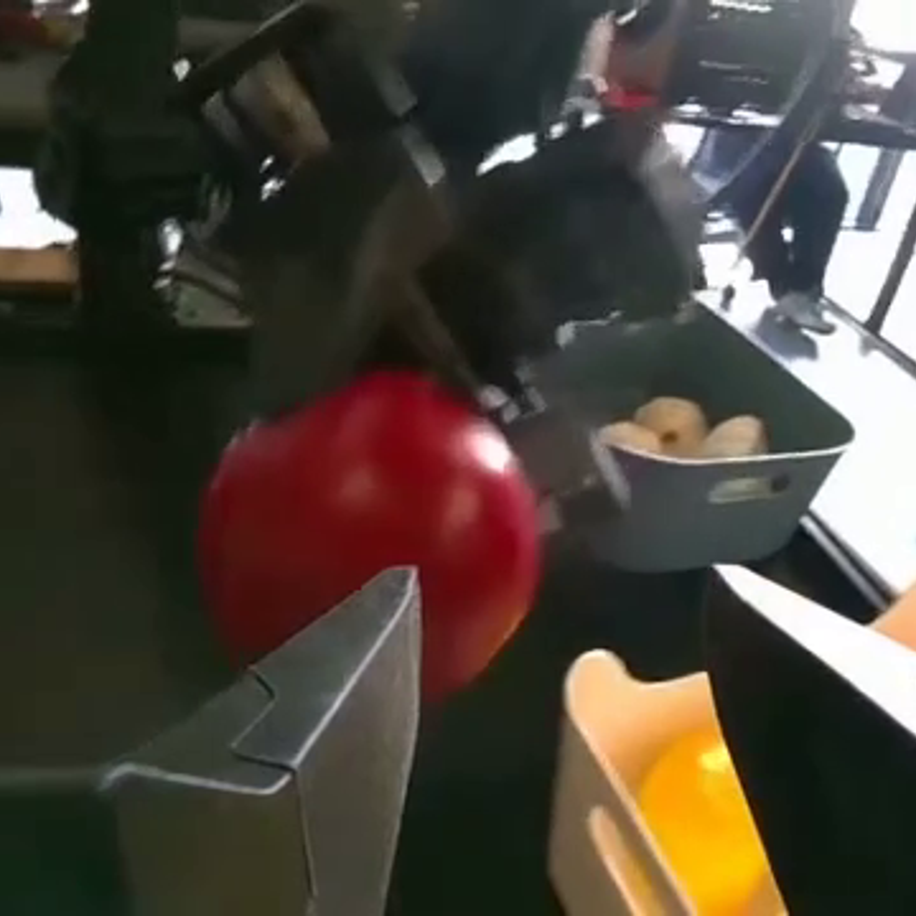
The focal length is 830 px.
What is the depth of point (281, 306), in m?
0.201
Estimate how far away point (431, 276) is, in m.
0.223
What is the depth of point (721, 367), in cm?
51.4
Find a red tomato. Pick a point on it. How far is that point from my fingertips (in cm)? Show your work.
Where the fingertips would meet: at (580, 599), depth ≈ 10.9 cm
Red tomato: at (372, 484), depth ≈ 16.1 cm
Forward = object depth - fingertip depth = 16.1 - 10.9 = 5.2 cm
Right of the fingertips ≈ -3.5 cm
Down from the fingertips ≈ -1.3 cm
Distance = √(forward² + right² + down²) = √(5.2² + (-3.5)² + (-1.3)²) = 6.4 cm
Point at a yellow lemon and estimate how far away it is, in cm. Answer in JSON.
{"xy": [690, 800], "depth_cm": 26.0}
